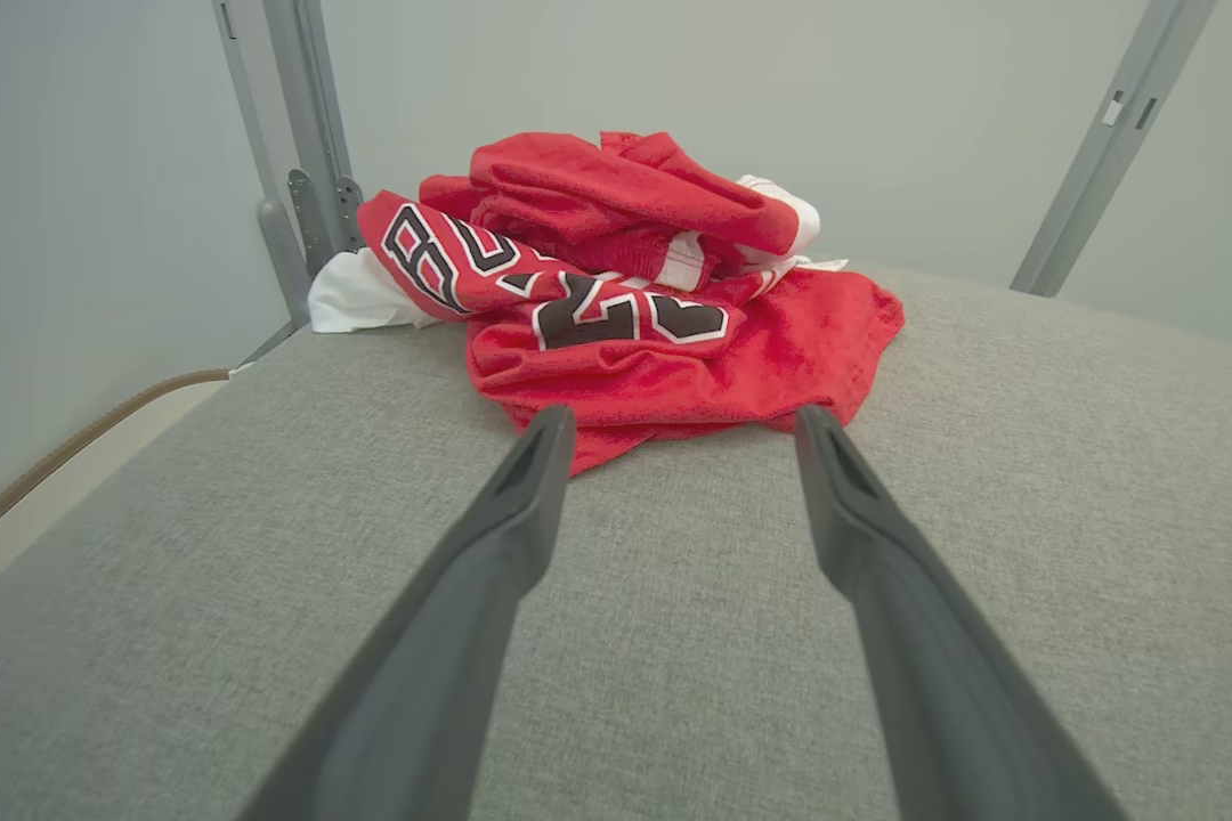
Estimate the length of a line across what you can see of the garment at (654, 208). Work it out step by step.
Real span ≈ 17.5 cm
Opposite edges: (470, 172), (813, 239)
Span in pixels = √((813 − 470)² + (239 − 172)²) = 349 px
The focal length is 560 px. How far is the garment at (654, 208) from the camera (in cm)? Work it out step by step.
Depth = focal length × real span ÷ span in pixels = 560 × 17.5 ÷ 349 = 28.1 cm
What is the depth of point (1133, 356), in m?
0.340
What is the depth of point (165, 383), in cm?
54.1
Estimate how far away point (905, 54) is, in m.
0.626
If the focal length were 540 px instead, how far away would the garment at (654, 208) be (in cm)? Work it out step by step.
Depth = focal length × real span ÷ span in pixels = 540 × 17.5 ÷ 349 = 27.1 cm
